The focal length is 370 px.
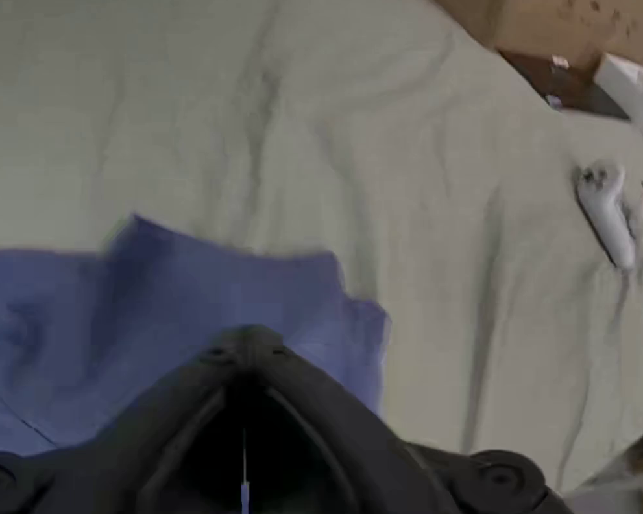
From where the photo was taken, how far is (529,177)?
0.37m

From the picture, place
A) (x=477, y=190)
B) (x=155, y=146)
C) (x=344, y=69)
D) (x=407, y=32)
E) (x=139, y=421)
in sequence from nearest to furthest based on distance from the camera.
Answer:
1. (x=139, y=421)
2. (x=155, y=146)
3. (x=477, y=190)
4. (x=344, y=69)
5. (x=407, y=32)

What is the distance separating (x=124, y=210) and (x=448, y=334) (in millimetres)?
267

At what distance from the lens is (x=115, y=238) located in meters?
0.25

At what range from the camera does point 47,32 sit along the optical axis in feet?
1.26

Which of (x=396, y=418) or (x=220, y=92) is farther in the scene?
(x=220, y=92)

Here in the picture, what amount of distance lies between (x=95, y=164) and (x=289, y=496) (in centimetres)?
31.4

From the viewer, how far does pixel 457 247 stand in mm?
305

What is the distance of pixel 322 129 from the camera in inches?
13.76

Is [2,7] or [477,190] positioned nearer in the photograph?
[477,190]

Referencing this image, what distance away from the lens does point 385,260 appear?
28.6 cm

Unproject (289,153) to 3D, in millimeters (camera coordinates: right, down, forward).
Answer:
(-28, -94, 325)

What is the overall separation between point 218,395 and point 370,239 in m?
0.23

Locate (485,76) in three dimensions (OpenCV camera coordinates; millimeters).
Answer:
(256, -248, 476)

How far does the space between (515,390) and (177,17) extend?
60.7 cm

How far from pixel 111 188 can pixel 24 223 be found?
0.09 m

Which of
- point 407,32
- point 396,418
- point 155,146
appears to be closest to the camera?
point 396,418

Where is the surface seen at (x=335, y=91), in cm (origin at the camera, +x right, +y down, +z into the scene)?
(2.1, -18.4, 38.7)

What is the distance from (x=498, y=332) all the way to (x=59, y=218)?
361mm

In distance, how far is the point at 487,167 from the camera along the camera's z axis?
0.36m

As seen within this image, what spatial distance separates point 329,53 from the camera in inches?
16.98

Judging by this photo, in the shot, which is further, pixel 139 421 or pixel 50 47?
pixel 50 47

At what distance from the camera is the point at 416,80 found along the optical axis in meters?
0.43
